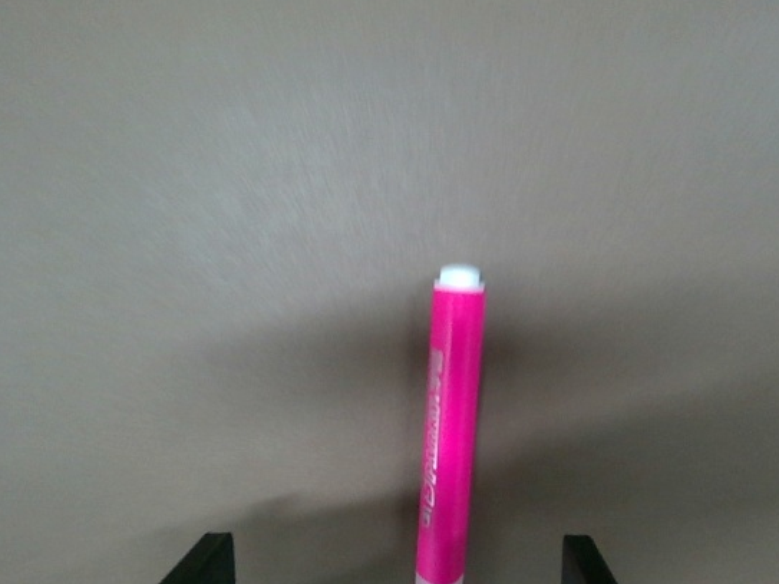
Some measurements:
Is the gripper more to the left than the pink marker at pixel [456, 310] is? (yes/no)

yes

distance from camera to the pink marker? Answer in meters.

I'd say 0.154 m.

